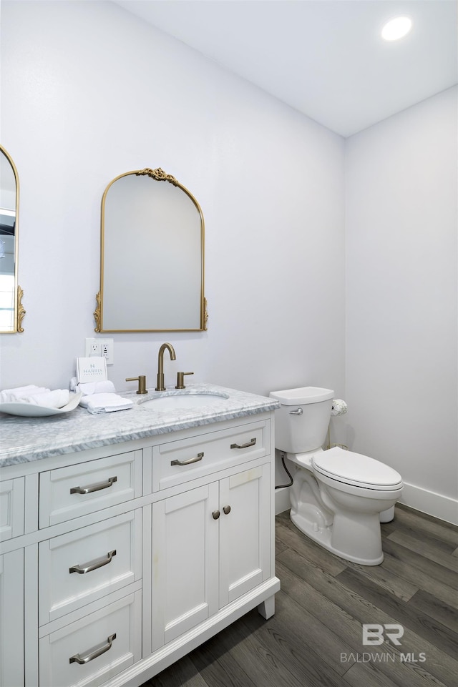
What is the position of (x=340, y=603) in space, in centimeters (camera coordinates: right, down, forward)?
(49, 115, 147)

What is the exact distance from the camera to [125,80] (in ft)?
5.04

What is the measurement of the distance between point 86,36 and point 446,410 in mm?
2763

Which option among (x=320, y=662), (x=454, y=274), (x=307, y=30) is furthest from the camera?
(x=454, y=274)

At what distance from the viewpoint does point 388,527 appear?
6.71 feet

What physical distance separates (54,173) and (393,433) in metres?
2.54

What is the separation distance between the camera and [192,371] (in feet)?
5.82

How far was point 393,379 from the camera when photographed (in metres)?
2.38

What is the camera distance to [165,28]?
5.41 ft

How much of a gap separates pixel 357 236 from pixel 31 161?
2191mm

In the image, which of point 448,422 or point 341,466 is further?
point 448,422

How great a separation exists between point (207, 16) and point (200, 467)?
6.73 feet

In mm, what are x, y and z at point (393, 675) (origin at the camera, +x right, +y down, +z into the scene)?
(574, 1164, 1157)

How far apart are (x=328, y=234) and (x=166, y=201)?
54.1 inches

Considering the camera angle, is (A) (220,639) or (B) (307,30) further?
(B) (307,30)

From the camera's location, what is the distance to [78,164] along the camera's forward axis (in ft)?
4.62

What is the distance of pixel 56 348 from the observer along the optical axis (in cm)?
136

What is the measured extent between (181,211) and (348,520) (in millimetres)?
1848

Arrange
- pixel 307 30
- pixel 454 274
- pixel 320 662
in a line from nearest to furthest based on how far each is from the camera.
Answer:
pixel 320 662
pixel 307 30
pixel 454 274

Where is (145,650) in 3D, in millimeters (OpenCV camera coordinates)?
(-262, 966, 1039)

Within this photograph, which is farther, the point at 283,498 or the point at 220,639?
the point at 283,498

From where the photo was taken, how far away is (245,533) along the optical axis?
130 cm

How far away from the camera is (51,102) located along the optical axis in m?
1.34
